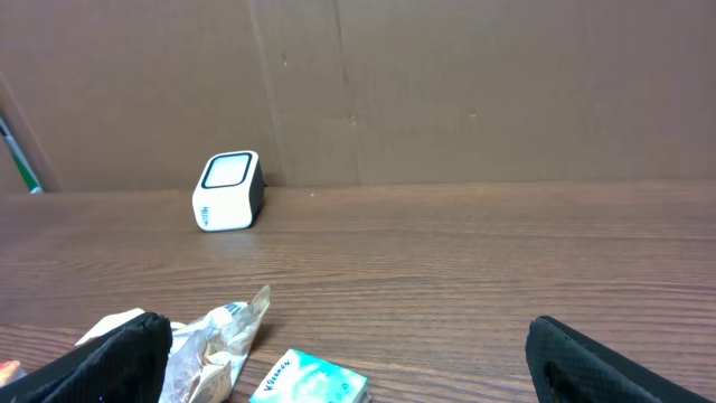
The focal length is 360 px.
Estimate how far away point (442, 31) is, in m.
0.516
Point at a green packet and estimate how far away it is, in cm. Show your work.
Location: (304, 380)
Opposite edges: (266, 376), (364, 376)
Span in the image = 364 - 266 = 98 px
True span ≈ 7.5 cm
Depth = focal length * true span / span in the image = 360 * 7.5 / 98 = 27.6 cm
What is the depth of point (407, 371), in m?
0.295
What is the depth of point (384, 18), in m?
0.527
